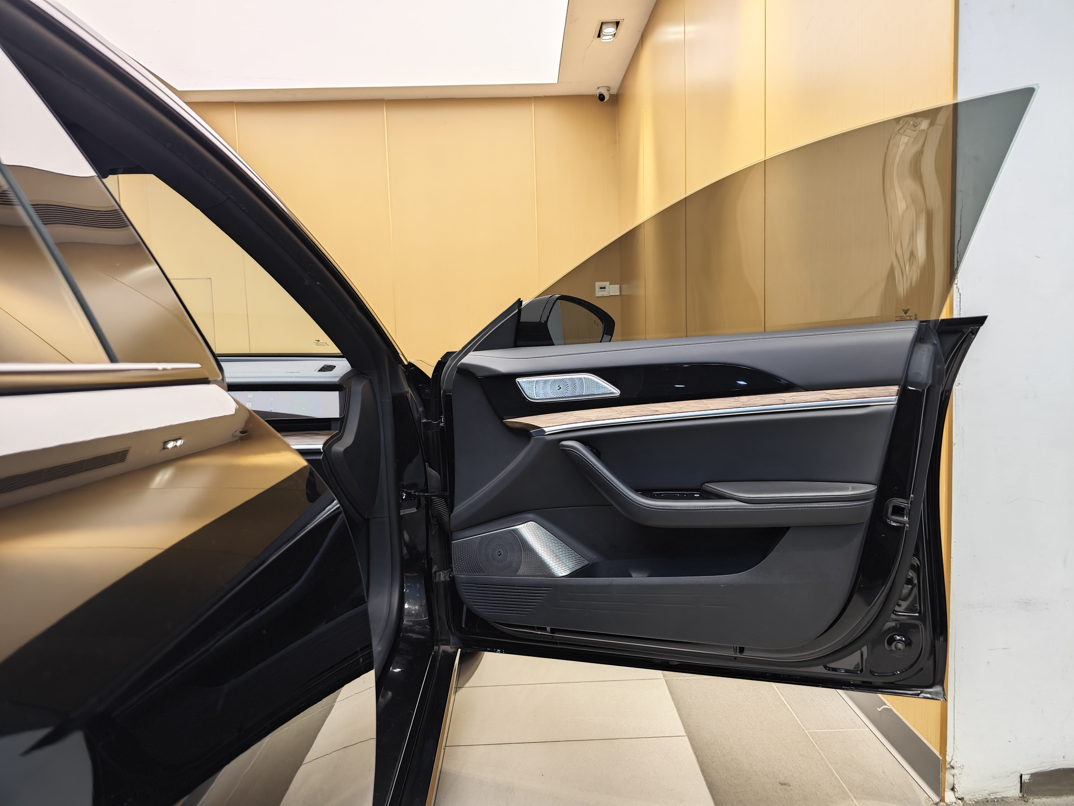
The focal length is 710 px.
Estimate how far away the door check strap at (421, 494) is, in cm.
166.5
